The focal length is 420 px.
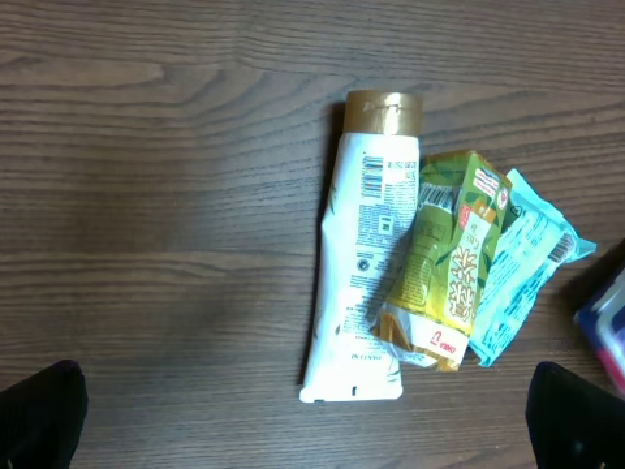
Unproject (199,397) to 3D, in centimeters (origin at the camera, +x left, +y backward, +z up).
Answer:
(7.9, -29.2, -11.4)

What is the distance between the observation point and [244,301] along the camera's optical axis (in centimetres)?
29.3

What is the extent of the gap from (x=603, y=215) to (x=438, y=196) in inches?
6.99

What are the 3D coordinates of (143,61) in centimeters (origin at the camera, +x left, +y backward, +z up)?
(10.9, -26.9, 11.1)

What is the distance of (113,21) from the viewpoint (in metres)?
0.26

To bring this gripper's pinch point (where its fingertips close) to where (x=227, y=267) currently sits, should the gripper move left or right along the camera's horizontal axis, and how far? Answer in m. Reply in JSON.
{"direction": "left", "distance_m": 0.055}

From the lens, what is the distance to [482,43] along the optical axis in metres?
0.31

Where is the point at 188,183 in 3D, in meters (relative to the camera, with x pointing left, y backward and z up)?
(0.083, -0.280, 0.034)

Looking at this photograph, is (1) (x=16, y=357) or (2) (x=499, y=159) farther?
(2) (x=499, y=159)

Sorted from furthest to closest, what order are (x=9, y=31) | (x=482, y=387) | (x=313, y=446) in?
(x=482, y=387) > (x=313, y=446) > (x=9, y=31)

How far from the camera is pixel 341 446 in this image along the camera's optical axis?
316 millimetres

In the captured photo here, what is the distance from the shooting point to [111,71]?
26.5 cm

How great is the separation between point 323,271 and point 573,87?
0.795 feet

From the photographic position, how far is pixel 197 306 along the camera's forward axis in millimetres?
287

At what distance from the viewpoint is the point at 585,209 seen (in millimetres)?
341

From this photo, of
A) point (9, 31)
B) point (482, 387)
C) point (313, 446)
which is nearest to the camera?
point (9, 31)

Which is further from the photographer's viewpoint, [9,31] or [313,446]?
[313,446]

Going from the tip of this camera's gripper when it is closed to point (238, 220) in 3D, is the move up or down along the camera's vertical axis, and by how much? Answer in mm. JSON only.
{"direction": "up", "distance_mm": 43}

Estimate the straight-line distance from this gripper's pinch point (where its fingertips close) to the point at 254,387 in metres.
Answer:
0.22

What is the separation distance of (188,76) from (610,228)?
0.34 metres

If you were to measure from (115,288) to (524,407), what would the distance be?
32.7cm

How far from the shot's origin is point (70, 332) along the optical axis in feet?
0.89

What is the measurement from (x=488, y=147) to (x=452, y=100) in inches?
1.78

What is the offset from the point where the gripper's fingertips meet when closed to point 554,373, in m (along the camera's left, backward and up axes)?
(-0.053, 0.009, 0.006)

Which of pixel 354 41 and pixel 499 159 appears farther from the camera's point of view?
pixel 499 159

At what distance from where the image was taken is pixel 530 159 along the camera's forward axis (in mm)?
328

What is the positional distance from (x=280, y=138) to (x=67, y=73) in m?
0.14
